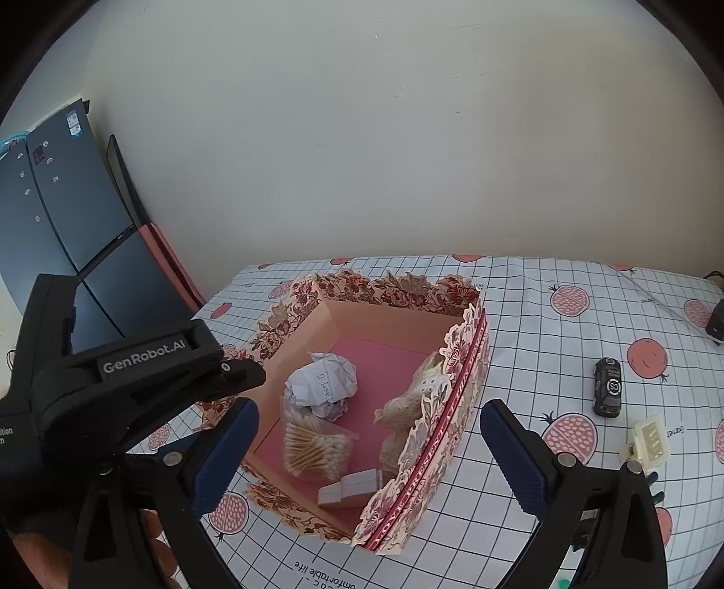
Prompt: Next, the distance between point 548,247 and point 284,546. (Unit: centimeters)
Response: 61.9

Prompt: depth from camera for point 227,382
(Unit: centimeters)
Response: 13.0

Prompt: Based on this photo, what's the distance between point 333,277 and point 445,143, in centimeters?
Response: 32.5

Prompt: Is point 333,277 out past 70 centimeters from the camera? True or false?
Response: false

